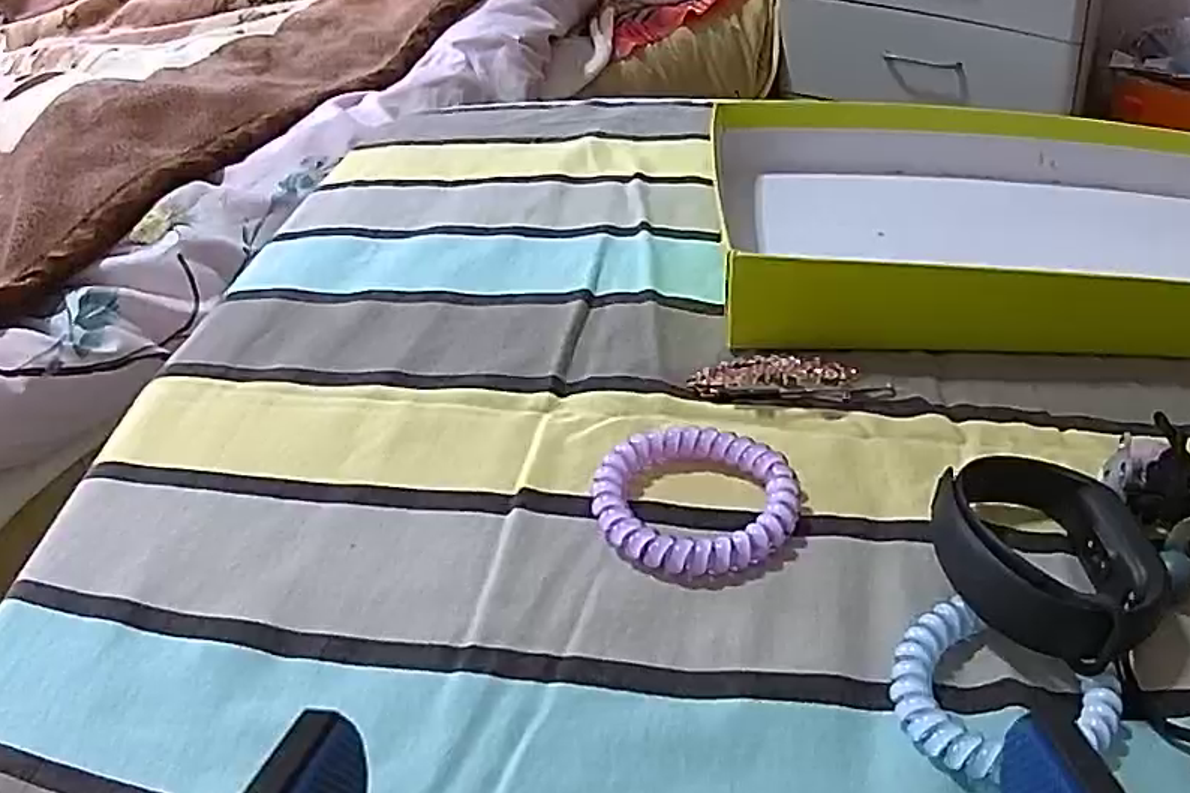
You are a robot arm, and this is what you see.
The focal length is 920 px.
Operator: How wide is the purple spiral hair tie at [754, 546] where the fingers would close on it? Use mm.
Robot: 53
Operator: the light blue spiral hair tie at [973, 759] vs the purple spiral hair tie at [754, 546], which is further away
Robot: purple spiral hair tie
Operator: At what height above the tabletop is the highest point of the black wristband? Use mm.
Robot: 22
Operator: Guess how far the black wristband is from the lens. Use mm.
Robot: 200
